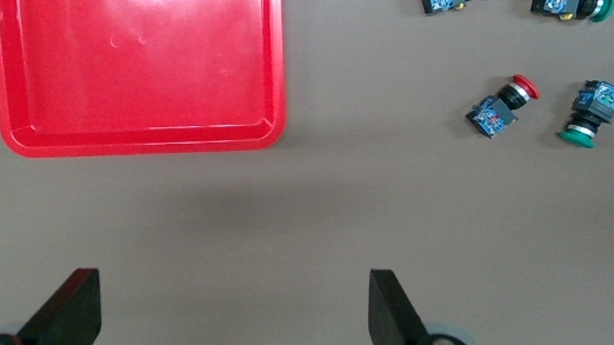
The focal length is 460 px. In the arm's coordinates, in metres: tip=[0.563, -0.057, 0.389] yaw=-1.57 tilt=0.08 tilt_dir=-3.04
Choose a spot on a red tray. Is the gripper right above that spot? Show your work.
Red tray: pixel (134, 30)
Going straight down, the gripper lands at: (253, 103)
Gap right in the image ≈ -0.138 m
Gap up in the image ≈ 0.091 m
Image right, in the arm's axes = (cos(yaw), sin(yaw)) = (cos(-1.57), sin(-1.57)) = (0.001, -1.000)
Image up, in the arm's axes = (-sin(yaw), cos(yaw)) = (1.000, 0.001)
Move = gap right × image right + gap up × image up = -0.138 × (0.001, -1.000) + 0.091 × (1.000, 0.001) = (0.091, 0.138) m
Target = tip + move = (0.563, -0.057) + (0.091, 0.138) = (0.654, 0.081) m
Length of the move = √(0.091² + 0.138²) = 0.165 m
Lined up (within 0.02 m)? 0.165 ≥ 0.02, so no
